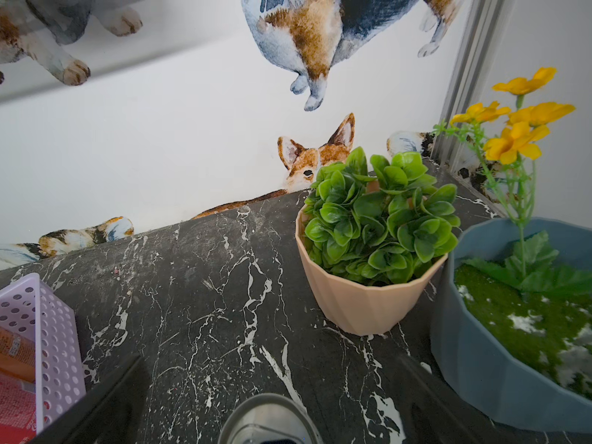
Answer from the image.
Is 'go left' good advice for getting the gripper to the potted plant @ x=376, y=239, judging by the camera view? no
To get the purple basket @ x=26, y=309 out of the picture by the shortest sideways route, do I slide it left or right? left
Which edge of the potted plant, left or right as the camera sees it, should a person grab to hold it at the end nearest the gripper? left
